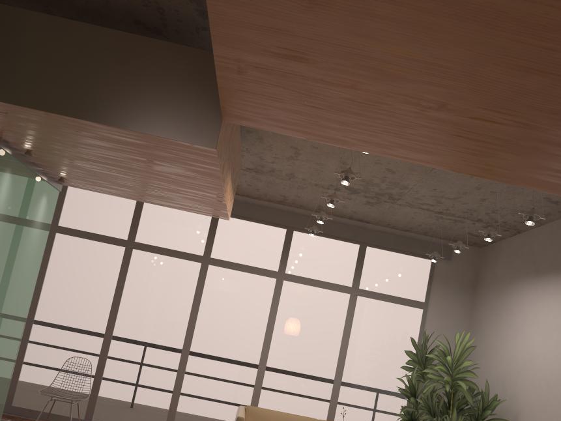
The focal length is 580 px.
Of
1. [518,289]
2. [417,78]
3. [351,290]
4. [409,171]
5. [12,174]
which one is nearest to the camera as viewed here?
[417,78]

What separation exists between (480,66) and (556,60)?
270 mm

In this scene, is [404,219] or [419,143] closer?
[419,143]

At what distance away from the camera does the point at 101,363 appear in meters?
7.31

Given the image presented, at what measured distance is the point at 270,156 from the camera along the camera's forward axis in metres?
5.92

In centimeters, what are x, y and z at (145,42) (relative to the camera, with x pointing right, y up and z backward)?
(-79, 98, -351)

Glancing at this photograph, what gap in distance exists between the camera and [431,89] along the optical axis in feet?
8.28

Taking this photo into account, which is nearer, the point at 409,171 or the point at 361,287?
the point at 409,171

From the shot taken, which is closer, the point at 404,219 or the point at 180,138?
the point at 180,138

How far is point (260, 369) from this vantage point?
739 centimetres

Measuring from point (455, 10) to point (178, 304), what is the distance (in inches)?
243

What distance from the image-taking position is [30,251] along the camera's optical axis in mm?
5024

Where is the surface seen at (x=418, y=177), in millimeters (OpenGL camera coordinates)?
(1333, 313, -5580)

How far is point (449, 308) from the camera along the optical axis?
7.70 meters

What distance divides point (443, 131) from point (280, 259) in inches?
196

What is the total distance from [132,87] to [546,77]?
88.2 inches

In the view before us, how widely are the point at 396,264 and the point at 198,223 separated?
274 cm

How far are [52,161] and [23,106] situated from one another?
126cm

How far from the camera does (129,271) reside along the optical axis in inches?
298

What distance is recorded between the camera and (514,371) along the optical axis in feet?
19.8

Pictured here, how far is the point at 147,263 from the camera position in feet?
25.0

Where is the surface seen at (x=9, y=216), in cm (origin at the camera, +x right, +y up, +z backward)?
(-210, -5, -452)

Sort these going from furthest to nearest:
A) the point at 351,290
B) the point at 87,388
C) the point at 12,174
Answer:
the point at 351,290 > the point at 87,388 > the point at 12,174
